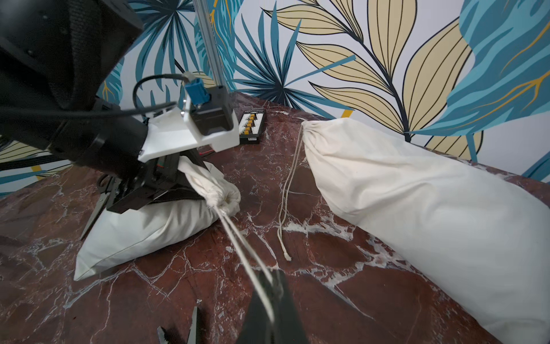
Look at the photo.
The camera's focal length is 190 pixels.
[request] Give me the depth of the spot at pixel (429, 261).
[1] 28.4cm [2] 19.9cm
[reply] 2
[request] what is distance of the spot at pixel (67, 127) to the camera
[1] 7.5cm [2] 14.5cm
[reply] 2
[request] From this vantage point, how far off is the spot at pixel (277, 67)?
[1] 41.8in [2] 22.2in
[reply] 2
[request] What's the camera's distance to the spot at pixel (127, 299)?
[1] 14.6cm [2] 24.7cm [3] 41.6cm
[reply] 2
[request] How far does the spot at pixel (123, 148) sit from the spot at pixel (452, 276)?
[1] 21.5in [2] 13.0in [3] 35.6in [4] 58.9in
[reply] 2
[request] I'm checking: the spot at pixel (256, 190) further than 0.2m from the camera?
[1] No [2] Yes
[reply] 2
